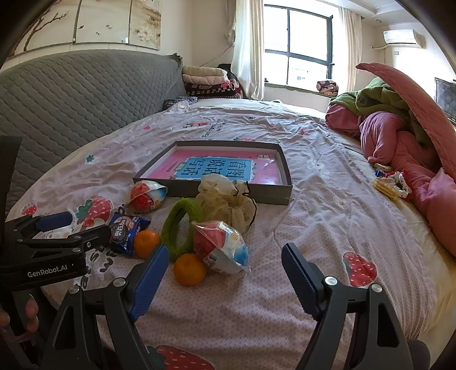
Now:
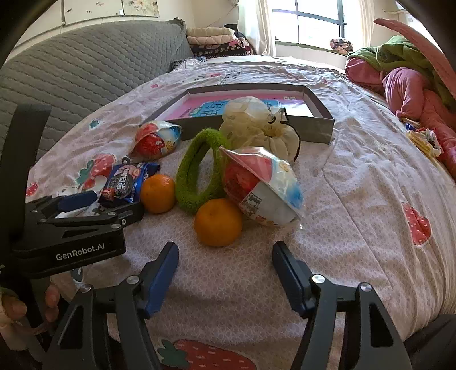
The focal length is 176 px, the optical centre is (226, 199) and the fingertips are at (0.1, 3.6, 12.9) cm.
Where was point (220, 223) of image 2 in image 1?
[190, 270]
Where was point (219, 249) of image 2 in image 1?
[189, 287]
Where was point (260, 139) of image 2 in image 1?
[224, 209]
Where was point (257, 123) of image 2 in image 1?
[223, 196]
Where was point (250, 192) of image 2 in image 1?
[210, 253]
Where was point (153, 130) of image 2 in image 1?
[145, 191]
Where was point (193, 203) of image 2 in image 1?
[174, 254]
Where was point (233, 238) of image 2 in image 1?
[199, 281]
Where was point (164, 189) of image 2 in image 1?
[152, 243]
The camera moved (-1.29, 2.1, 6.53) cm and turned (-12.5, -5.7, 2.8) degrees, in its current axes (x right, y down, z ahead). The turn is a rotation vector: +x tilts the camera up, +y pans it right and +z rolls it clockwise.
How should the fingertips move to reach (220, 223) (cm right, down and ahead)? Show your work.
In image 1: (190, 270)
Lens distortion: small
Without the rotation = (190, 270) rotated by (12.5, 5.7, -2.8) degrees = (212, 229)
Shift in x = 212 - 220 = -8 px, too small to triangulate
Depth by eye ≈ 12.2 cm
Right of the camera = (x - centre x) · depth / focal length = (220 - 226) · 12.2 / 176 = -0.4 cm
Down from the camera = (y - centre y) · depth / focal length = (223 - 199) · 12.2 / 176 = 1.7 cm
From the fingertips = (right, down, depth) - fingertips = (-0.4, 1.7, 12.2) - (0.1, 3.6, 12.9) = (-0.5, -1.9, -0.7) cm
If I closed now, would that point be between the fingertips? no
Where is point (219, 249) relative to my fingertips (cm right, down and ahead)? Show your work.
In image 1: (189, 287)
Lens distortion: too large to triangulate
Depth by eye ≈ 12.9 cm
Right of the camera = (x - centre x) · depth / focal length = (219 - 226) · 12.9 / 176 = -0.5 cm
Down from the camera = (y - centre y) · depth / focal length = (249 - 199) · 12.9 / 176 = 3.7 cm
From the fingertips = (right, down, depth) - fingertips = (-0.5, 3.7, 12.9) - (0.1, 3.6, 12.9) = (-0.6, 0.1, 0.0) cm
If I closed now, would that point be between the fingertips? yes
